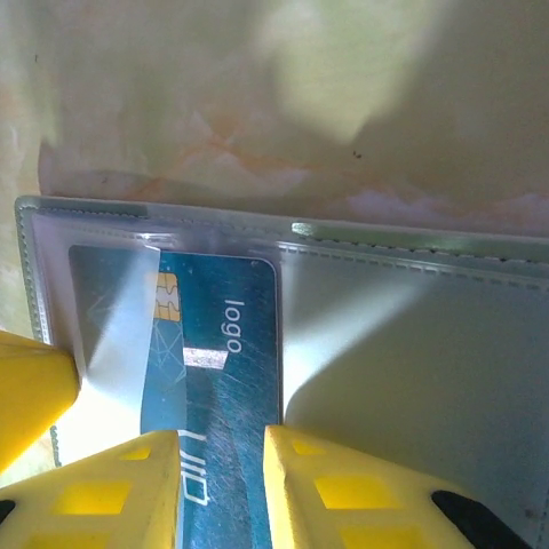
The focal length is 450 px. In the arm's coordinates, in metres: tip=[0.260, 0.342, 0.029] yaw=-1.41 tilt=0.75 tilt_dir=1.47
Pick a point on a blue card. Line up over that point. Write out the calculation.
Blue card: at (222, 344)
Going straight down, the gripper lands at: (255, 424)
Gap right in the picture ~ -0.008 m
Gap up in the picture ~ 0.018 m
Picture right, in the arm's axes = (cos(yaw), sin(yaw)) = (cos(-1.41), sin(-1.41)) = (0.160, -0.987)
Picture up, in the arm's axes = (-sin(yaw), cos(yaw)) = (0.987, 0.160)
Move = gap right * picture right + gap up * picture up = -0.008 * (0.160, -0.987) + 0.018 * (0.987, 0.160) = (0.016, 0.011) m
New position = tip + move = (0.260, 0.342) + (0.016, 0.011) = (0.276, 0.353) m
Distance to move = sqrt(0.016**2 + 0.011**2) = 0.019 m
Lined up already (within 0.02 m)? 0.019 < 0.02, so yes
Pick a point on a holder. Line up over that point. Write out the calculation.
Holder: at (439, 366)
Going straight down, the gripper lands at: (255, 424)
Gap right in the picture ~ 0.037 m
Gap up in the picture ~ 0.025 m
Picture right, in the arm's axes = (cos(yaw), sin(yaw)) = (cos(-1.41), sin(-1.41)) = (0.160, -0.987)
Picture up, in the arm's axes = (-sin(yaw), cos(yaw)) = (0.987, 0.160)
Move = gap right * picture right + gap up * picture up = 0.037 * (0.160, -0.987) + 0.025 * (0.987, 0.160) = (0.031, -0.033) m
New position = tip + move = (0.260, 0.342) + (0.031, -0.033) = (0.291, 0.309) m
Distance to move = sqrt(0.031**2 + (-0.033)**2) = 0.045 m
Lined up already (within 0.02 m)? 0.045 >= 0.02, so no
